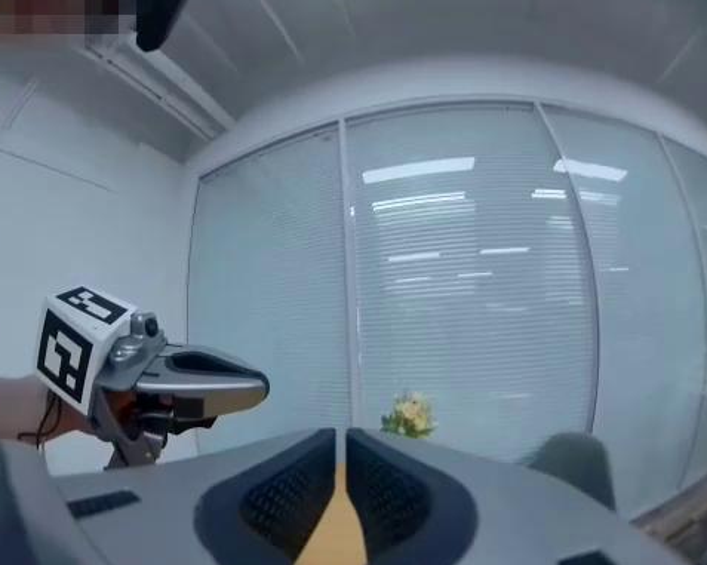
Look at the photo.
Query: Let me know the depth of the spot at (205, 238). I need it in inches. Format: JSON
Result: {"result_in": 50.2}
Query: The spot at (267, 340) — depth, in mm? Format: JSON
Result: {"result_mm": 1025}
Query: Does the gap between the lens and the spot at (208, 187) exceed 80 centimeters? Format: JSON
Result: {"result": true}
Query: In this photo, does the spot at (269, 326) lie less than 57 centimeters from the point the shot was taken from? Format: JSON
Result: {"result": false}
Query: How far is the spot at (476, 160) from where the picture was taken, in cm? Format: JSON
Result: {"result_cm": 95.9}
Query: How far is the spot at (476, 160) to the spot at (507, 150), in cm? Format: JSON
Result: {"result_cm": 18.9}
